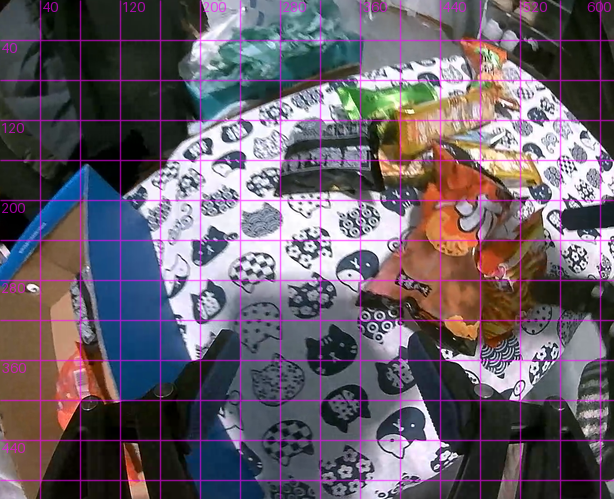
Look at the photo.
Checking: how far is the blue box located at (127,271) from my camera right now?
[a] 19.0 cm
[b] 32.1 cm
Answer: a
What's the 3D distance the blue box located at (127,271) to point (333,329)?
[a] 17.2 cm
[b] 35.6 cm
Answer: a
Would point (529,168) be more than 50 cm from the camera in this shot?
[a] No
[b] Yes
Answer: a
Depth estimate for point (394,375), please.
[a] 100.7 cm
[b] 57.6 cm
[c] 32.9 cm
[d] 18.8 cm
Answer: d
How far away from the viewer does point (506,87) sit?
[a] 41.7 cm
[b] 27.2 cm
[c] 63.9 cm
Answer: b
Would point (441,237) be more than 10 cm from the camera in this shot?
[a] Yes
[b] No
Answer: a
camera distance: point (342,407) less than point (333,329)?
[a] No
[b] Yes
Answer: b
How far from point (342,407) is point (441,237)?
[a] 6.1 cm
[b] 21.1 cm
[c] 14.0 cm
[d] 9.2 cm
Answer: c
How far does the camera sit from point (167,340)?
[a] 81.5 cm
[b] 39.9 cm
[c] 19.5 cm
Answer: c
